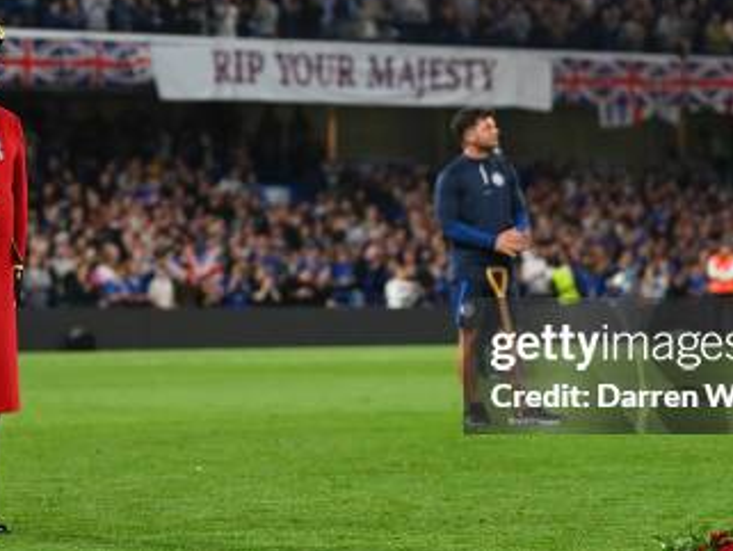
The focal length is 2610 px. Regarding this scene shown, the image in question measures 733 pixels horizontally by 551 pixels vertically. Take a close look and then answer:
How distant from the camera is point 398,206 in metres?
48.0

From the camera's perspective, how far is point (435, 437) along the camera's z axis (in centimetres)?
1906

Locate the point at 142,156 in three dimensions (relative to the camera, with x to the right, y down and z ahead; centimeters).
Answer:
(-399, -212, 4658)

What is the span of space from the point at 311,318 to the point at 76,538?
101 ft

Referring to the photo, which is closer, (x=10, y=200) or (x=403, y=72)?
(x=10, y=200)

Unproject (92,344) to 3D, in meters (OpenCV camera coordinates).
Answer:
(-4.25, 1.06, 40.50)

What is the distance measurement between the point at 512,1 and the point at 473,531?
126 ft

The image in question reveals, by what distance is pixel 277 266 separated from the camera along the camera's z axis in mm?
44059

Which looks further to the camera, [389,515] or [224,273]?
[224,273]

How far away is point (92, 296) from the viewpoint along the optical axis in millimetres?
41382

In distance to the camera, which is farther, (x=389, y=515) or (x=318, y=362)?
(x=318, y=362)

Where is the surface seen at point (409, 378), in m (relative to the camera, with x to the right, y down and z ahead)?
(0.50, 1.18, 30.06)

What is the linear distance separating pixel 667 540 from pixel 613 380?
681 cm

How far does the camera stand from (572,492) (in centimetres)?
1394

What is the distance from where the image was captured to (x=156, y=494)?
567 inches

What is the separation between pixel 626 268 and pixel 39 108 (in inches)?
432

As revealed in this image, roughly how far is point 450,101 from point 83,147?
272 inches

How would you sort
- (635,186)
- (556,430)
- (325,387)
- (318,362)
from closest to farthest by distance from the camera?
1. (556,430)
2. (325,387)
3. (318,362)
4. (635,186)

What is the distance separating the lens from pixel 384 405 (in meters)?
24.1

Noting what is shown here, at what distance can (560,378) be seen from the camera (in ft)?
55.2

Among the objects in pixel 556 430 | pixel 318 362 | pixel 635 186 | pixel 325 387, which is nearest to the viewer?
pixel 556 430

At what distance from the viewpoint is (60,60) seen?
43185 mm

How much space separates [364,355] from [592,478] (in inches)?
917
